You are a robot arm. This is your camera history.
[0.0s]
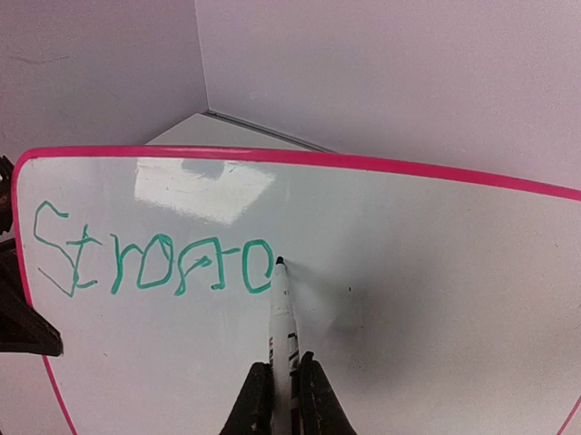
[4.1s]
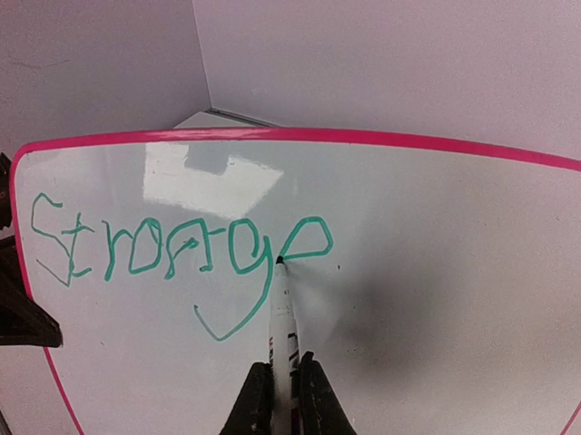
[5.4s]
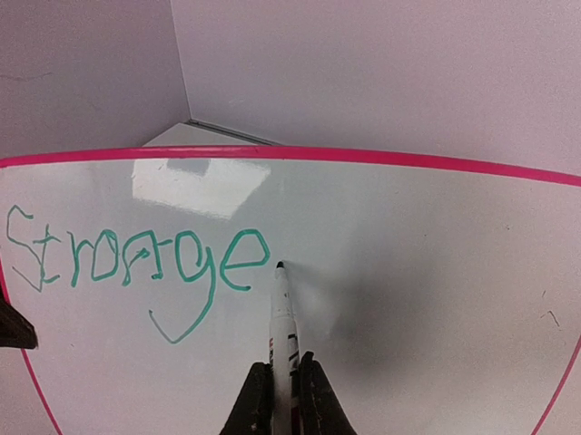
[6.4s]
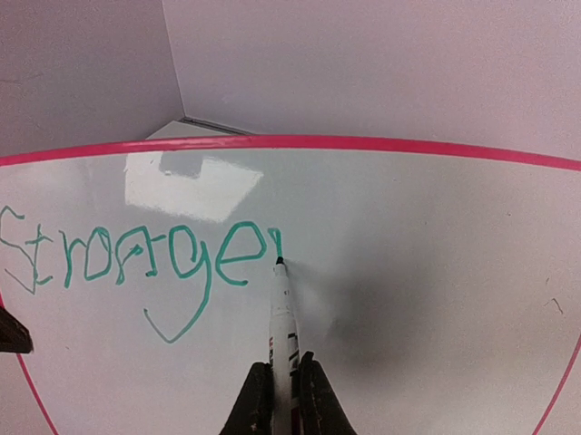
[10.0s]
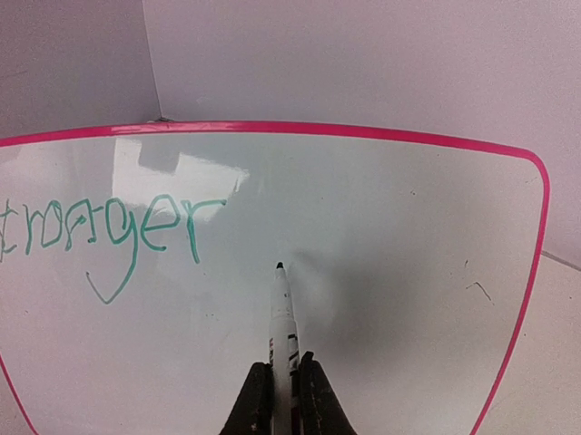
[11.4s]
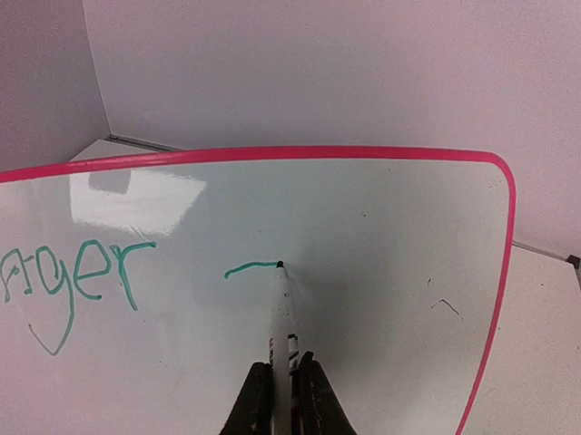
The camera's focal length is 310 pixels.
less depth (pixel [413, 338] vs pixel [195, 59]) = pixel [413, 338]
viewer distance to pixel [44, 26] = 43.4 centimeters
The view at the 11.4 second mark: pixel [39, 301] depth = 12.6 centimeters
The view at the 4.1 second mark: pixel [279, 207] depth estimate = 13.0 centimeters
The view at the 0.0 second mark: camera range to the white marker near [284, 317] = 10.6 centimeters
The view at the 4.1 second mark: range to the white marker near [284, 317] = 10.6 centimeters
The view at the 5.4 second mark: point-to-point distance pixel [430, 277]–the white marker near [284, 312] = 7.4 centimeters
